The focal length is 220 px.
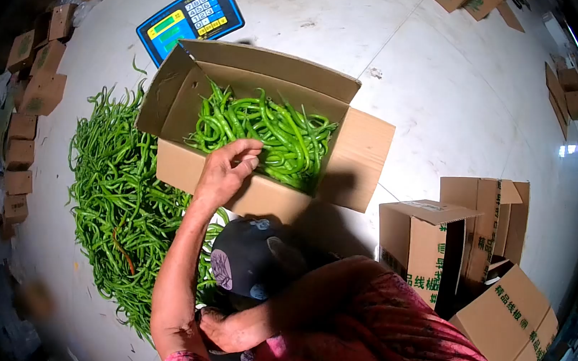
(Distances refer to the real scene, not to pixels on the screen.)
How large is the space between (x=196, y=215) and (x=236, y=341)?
19.7 cm

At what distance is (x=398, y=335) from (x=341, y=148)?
0.310 meters

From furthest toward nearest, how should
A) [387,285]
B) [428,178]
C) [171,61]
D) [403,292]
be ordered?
[428,178] → [171,61] → [387,285] → [403,292]

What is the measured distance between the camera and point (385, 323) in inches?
7.91

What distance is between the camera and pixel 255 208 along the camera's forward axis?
0.421 meters

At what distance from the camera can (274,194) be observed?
1.307 ft

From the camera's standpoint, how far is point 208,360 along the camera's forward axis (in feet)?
0.727

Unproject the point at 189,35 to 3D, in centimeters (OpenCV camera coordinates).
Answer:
(-24.0, -34.9, 40.3)

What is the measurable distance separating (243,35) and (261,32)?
71 mm

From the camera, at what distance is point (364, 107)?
0.700 meters

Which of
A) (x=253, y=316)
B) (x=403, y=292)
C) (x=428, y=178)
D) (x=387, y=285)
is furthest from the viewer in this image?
(x=428, y=178)

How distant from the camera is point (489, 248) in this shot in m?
0.409

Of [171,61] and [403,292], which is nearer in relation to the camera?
[403,292]

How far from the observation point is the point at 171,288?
25.8 cm

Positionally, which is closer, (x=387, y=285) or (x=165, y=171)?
(x=387, y=285)

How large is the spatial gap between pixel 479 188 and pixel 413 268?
321 millimetres

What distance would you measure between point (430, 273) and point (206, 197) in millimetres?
547

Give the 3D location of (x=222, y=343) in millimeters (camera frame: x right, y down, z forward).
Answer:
(-104, 247, 258)

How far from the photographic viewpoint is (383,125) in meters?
0.377

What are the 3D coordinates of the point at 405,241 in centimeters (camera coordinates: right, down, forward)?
(30.6, 15.8, 50.6)

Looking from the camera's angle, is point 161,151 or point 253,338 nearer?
point 253,338

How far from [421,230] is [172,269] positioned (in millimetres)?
527

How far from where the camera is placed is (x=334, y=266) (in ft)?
1.025
